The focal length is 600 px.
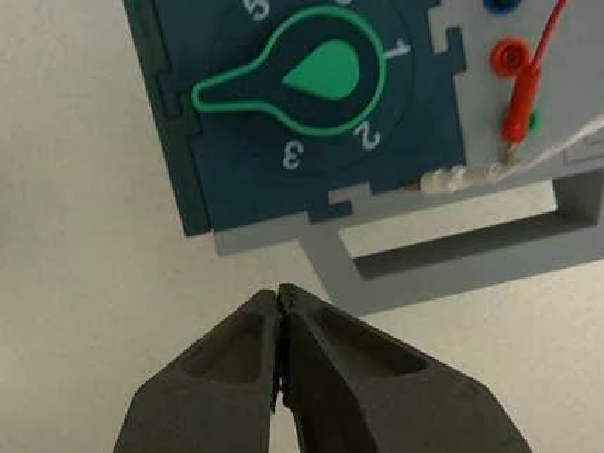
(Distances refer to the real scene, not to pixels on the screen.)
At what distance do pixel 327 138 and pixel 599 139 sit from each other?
10.3 cm

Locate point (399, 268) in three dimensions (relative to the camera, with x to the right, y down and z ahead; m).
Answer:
(0.037, 0.016, 0.240)

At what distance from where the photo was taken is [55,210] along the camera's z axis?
303 mm

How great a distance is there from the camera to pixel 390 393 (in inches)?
3.37

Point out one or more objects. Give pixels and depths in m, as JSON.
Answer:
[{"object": "knob", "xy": [313, 76], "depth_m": 0.195}]

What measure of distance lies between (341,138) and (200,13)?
0.068m

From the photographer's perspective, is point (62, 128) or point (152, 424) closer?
point (152, 424)

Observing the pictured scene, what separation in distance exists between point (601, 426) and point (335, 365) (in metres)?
0.341

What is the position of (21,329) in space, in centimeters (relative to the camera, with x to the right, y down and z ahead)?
(-15.4, 5.7, 31.7)

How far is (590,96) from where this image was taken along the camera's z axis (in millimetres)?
230

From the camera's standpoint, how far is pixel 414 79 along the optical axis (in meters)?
0.220

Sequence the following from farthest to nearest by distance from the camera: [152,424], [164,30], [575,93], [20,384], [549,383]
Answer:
1. [549,383]
2. [20,384]
3. [575,93]
4. [164,30]
5. [152,424]

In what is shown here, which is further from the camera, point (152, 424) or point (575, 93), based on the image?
point (575, 93)

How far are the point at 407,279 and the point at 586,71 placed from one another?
0.101 m

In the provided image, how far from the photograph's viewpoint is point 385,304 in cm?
24.1

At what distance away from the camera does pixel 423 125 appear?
0.737ft

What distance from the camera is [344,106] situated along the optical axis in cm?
20.0

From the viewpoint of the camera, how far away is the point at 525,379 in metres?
0.360
